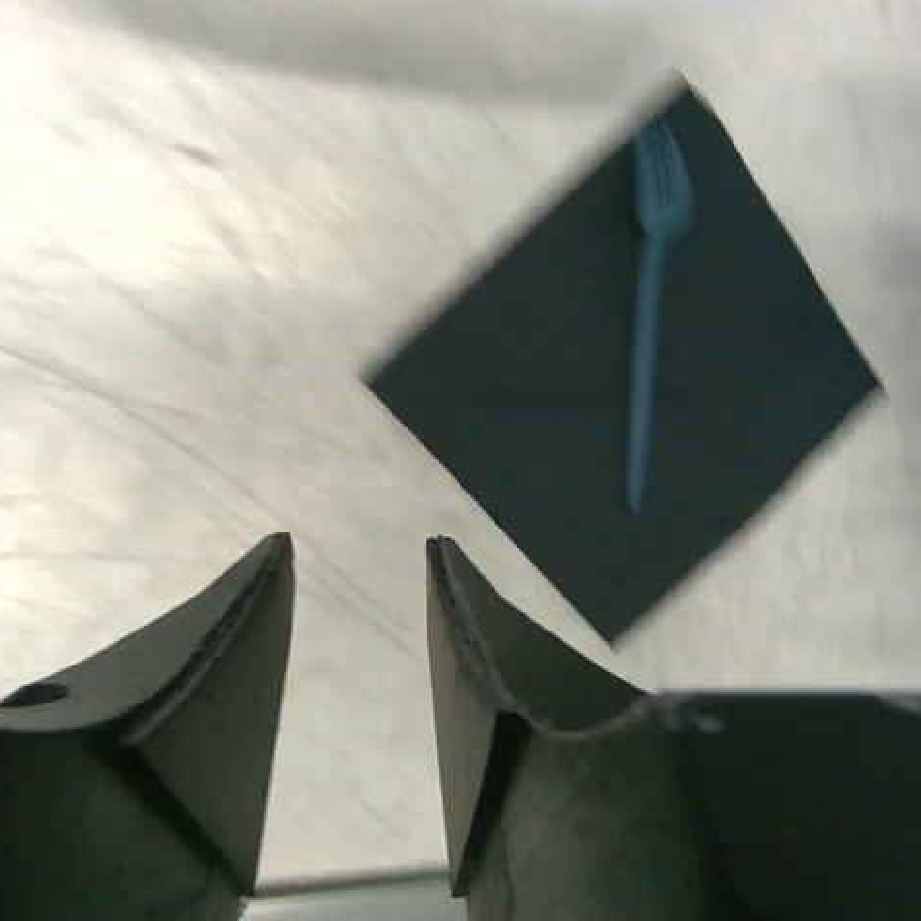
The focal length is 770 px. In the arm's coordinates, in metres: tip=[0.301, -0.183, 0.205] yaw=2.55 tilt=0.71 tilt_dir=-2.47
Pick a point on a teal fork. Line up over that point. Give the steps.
Teal fork: at (661, 183)
Spot straight below the gripper: (272, 411)
Gap right in the image ≈ 0.169 m
Gap up in the image ≈ 0.098 m
Image right, in the arm's axes = (cos(yaw), sin(yaw)) = (cos(2.55), sin(2.55)) = (-0.830, 0.558)
Image up, in the arm's axes = (-sin(yaw), cos(yaw)) = (-0.558, -0.830)
Move = gap right * image right + gap up * image up = 0.169 * (-0.830, 0.558) + 0.098 * (-0.558, -0.830) = (-0.195, 0.013) m
New position = tip + move = (0.301, -0.183) + (-0.195, 0.013) = (0.106, -0.170) m
Distance to move = sqrt((-0.195)^2 + 0.013^2) = 0.195 m
Lined up before the move (within 0.02 m)? 0.195 >= 0.02, so no
